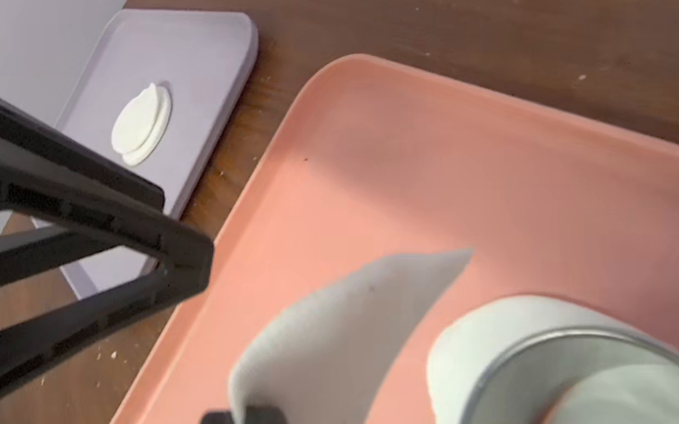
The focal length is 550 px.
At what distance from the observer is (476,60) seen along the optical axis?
0.257 m

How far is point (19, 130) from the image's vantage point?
0.481 ft

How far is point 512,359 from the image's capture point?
182 mm

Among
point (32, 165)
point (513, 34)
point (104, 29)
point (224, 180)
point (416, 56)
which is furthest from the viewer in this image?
point (104, 29)

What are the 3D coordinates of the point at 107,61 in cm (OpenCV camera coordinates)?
(-25.4, -15.3, 55.7)

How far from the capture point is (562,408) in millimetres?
191

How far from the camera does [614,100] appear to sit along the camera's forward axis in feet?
0.708

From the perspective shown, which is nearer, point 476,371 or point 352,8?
point 476,371

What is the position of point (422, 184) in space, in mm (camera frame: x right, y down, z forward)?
(33, -13, 250)

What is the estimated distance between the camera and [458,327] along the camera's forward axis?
21.9cm

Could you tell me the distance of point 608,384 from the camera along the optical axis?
7.35 inches

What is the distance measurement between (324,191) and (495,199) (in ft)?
0.278

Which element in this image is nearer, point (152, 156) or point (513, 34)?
point (513, 34)

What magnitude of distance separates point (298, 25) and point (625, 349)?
0.244m

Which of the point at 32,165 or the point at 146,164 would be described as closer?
the point at 32,165

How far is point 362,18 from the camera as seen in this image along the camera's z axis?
31.3 cm

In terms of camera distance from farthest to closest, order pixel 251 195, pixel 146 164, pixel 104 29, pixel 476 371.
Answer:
pixel 104 29
pixel 146 164
pixel 251 195
pixel 476 371

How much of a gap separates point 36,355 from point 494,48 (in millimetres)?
212

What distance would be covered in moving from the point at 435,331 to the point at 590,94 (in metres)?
0.098

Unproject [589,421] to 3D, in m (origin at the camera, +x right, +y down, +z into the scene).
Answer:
(0.067, 0.053, 0.187)

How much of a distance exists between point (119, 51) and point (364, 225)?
0.410 metres

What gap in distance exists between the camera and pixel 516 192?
0.224 metres

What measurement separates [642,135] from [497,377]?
87mm
